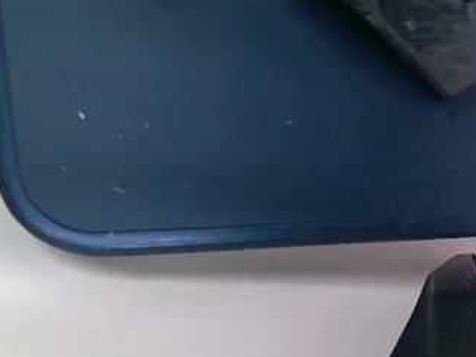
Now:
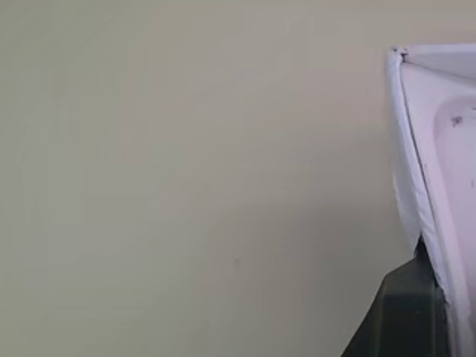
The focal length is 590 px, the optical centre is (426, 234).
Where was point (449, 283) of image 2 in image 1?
moved
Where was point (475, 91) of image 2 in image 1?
out of view
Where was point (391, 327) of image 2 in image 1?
on the gripper
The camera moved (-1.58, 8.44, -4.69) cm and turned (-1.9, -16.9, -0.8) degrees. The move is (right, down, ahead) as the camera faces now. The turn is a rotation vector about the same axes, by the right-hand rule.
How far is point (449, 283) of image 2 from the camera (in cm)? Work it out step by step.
In image 1: it moved, so can't triangulate
Depth by eye ≈ 8.3 cm
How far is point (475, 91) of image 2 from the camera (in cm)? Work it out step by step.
In image 1: out of view, so can't triangulate
Depth by eye ≈ 11.0 cm
